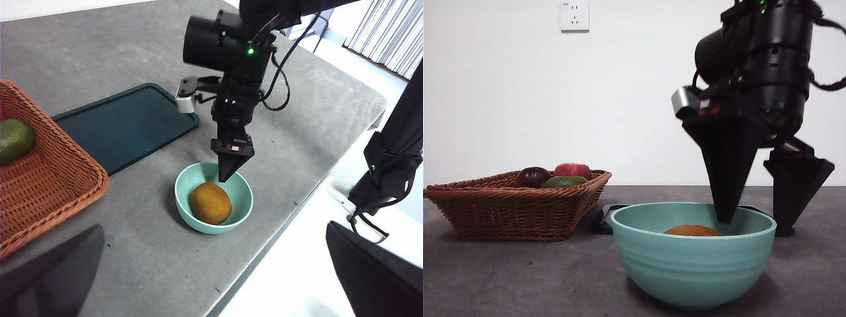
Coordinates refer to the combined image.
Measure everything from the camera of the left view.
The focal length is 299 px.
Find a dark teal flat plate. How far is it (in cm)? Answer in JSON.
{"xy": [126, 121], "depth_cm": 57.8}
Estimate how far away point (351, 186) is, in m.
0.610
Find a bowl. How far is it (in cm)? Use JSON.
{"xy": [182, 198], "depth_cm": 46.7}
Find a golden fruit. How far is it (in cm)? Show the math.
Position in the image: (210, 203)
Edge pixels: (197, 186), (223, 221)
Size in pixels = √((223 - 197)² + (221 - 186)²) = 44 px
True size ≈ 6.8 cm
Distance = focal length · true size / size in pixels = 299 · 6.8 / 44 = 46.2 cm
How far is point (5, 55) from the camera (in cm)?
62.7
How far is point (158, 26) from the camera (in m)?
0.887
